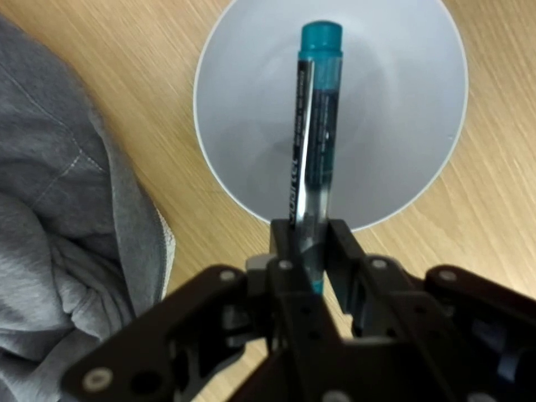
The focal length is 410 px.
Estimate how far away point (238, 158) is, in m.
0.295
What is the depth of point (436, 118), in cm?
27.2
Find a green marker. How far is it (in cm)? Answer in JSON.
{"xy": [319, 122], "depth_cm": 14.4}
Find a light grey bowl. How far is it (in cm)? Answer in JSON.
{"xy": [408, 118], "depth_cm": 28.9}
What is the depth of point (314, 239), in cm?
15.6
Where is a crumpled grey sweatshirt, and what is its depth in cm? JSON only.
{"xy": [0, 224], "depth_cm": 26.6}
